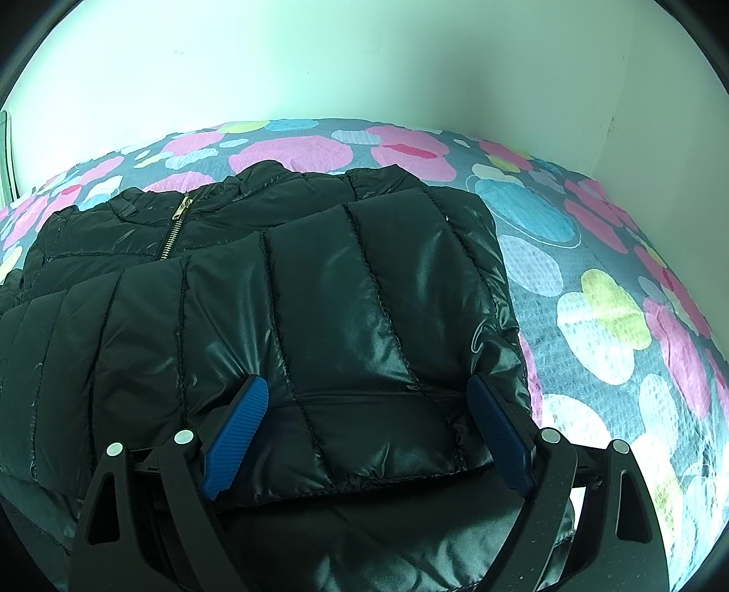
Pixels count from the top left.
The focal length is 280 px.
Need depth of point <479, 363> from the camera. Answer in centimeters. Round it. -> 11 centimeters
What distance is point <375, 308> from the camera at in centimeters? Round it. -> 12 centimeters
Which is the more faraway one, point <519, 192> or point <261, 477>? -> Point <519, 192>
From where this photo was taken, how far away is point <326, 490> in centimeters? Round it. -> 8 centimeters
From the camera, how far is point <311, 477> in centimeters? Round it. -> 8 centimeters
